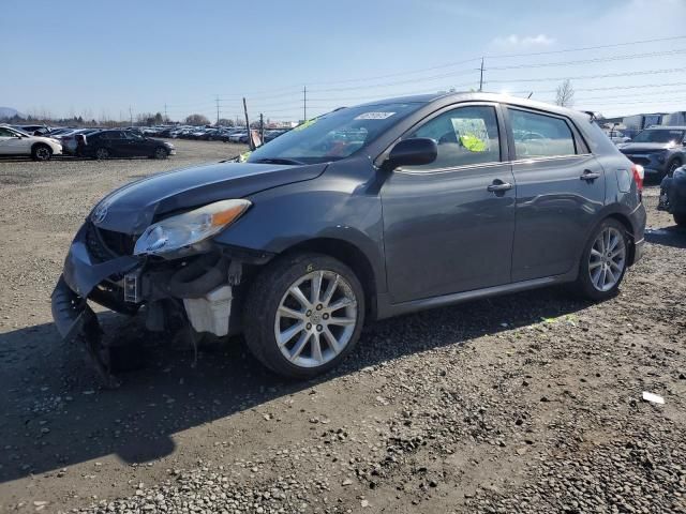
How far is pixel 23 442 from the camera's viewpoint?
2736 mm

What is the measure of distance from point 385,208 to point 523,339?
1.57 metres

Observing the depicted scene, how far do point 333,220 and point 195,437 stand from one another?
4.77ft

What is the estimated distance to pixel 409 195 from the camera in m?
3.72

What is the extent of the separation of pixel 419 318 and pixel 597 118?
2.76 m

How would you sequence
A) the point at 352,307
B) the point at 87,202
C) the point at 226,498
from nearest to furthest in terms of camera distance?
the point at 226,498 < the point at 352,307 < the point at 87,202

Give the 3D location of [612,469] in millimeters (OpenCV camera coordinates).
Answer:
(1274, 1005, 2605)

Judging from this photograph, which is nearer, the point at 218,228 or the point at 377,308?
the point at 218,228

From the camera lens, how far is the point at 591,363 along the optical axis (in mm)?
3789

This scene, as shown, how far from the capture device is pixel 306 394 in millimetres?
3318

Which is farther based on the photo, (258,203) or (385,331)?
(385,331)

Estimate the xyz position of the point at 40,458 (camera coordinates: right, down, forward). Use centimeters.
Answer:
(-144, 96, 262)

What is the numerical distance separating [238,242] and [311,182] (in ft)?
2.11

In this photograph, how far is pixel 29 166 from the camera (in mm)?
21078

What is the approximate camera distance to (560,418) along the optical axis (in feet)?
10.1

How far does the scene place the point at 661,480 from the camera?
2.53 m

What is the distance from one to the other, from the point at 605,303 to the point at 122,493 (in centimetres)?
433

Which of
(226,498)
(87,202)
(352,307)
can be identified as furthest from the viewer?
(87,202)

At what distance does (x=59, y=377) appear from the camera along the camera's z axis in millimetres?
3416

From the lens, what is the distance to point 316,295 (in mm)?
3389

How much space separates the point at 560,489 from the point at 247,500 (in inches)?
54.5

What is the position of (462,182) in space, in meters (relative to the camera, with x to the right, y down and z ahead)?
(0.87, -0.54, 3.99)

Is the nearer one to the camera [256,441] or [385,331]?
[256,441]
